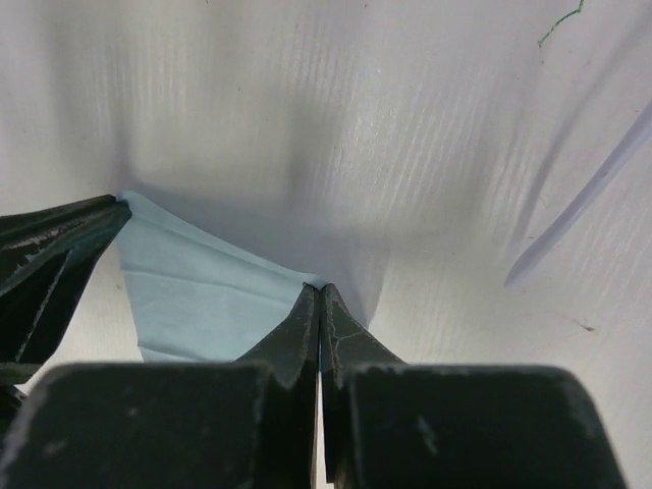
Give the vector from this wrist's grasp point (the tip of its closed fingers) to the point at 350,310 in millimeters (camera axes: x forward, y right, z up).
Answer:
(34, 13, -13)

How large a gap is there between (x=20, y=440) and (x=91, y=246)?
169mm

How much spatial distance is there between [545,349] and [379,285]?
0.07 meters

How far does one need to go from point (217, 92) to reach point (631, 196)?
159 millimetres

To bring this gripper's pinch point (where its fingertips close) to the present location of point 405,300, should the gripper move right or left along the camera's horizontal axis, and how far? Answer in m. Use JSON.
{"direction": "right", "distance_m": 0.037}

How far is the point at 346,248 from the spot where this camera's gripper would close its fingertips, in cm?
3.0

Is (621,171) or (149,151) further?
(149,151)

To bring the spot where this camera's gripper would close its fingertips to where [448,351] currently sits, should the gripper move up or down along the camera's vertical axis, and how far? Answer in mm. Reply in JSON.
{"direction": "down", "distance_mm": 30}

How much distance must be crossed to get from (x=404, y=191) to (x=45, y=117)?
0.18 metres

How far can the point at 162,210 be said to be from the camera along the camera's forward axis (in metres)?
0.19

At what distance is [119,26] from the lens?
0.17 m

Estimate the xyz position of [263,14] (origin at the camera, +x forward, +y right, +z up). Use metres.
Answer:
(0.147, -0.023, 0.086)

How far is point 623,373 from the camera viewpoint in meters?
0.16

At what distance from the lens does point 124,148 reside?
186 millimetres

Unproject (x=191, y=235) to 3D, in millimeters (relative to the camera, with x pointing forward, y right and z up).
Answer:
(194, -66, 5)

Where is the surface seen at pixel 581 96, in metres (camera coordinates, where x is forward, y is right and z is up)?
(0.128, 0.083, 0.049)

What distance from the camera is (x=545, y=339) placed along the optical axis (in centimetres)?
16.1

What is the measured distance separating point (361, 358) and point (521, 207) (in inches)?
3.91

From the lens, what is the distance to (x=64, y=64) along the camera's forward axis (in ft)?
0.59

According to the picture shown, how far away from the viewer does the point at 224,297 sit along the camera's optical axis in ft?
0.66

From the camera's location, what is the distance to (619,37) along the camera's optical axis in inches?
4.72

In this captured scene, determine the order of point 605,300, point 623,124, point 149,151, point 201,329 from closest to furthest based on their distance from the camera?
point 623,124 < point 605,300 < point 149,151 < point 201,329

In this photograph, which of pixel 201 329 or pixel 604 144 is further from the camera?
pixel 201 329

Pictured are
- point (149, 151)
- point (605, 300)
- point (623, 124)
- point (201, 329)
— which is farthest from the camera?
point (201, 329)

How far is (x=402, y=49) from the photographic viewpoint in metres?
0.14

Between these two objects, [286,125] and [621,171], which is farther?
[286,125]

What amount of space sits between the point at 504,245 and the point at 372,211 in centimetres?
5.3
